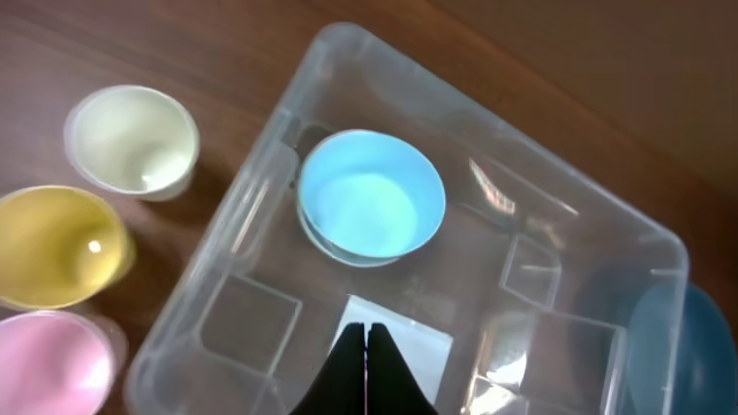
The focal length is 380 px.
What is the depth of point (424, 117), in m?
0.315
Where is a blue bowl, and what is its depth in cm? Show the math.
Pixel: (370, 188)
Edge pixels: (371, 131), (371, 265)
Apparent size = 265 − 131 = 134 px
True size ≈ 11.7 cm
Depth = focal length × true size / apparent size = 380 × 11.7 / 134 = 33.2 cm
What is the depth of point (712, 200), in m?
0.592
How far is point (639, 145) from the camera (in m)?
0.554
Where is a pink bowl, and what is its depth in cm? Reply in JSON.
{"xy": [60, 362], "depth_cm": 28.1}
